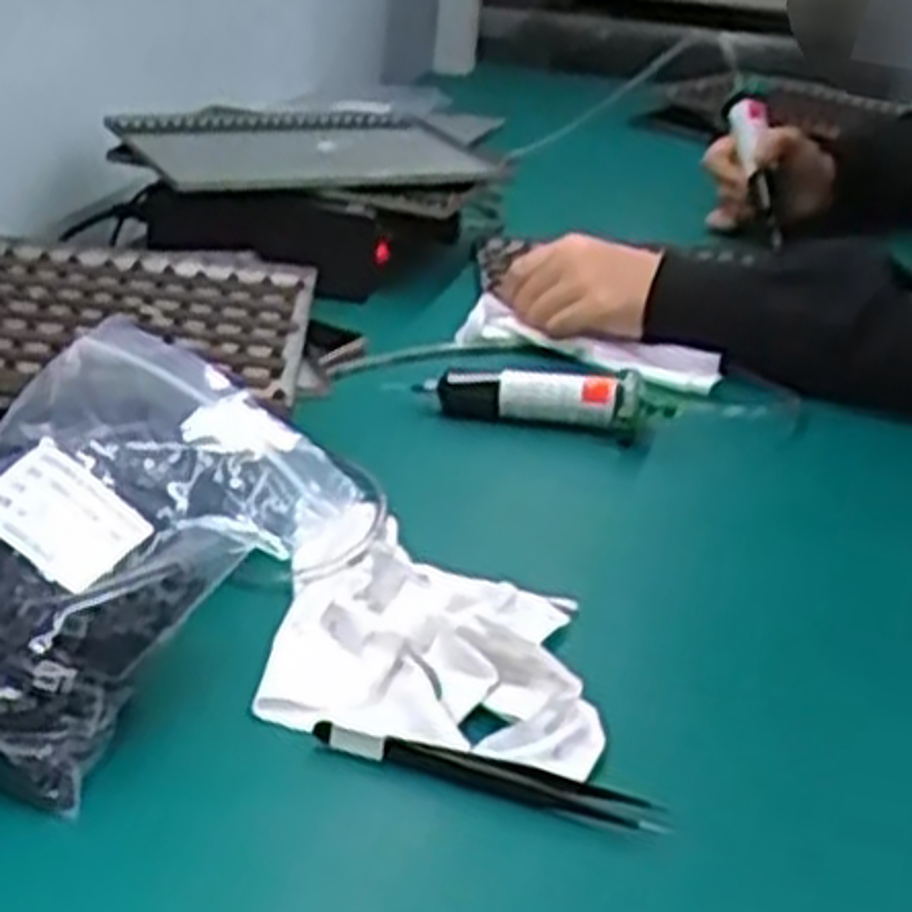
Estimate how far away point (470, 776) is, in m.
0.497
